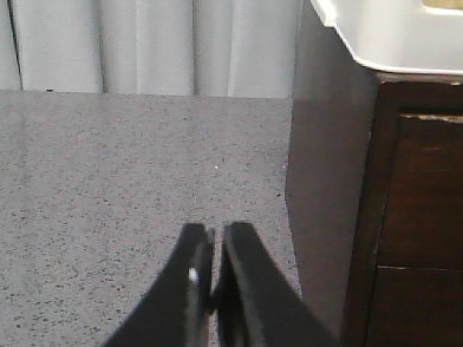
The lateral shift required before the jaws line up with the drawer at (458, 167) is 10.8cm right.
Looking down the gripper's axis, the fingertips are behind the drawer at (458, 167) by 13.3cm.
